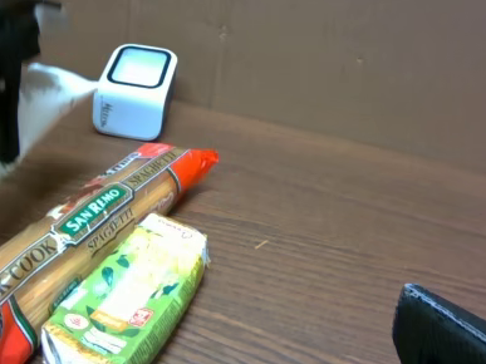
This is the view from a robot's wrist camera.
Which ways, and how much each, should the gripper shift so its fingertips land on the green snack packet?
[A] right: 0.052m / up: 0.125m / forward: 0.110m
[B] right: 0.052m / down: 0.125m / forward: 0.110m
[C] left: 0.052m / down: 0.125m / forward: 0.110m
[D] left: 0.052m / up: 0.125m / forward: 0.110m
Answer:
C
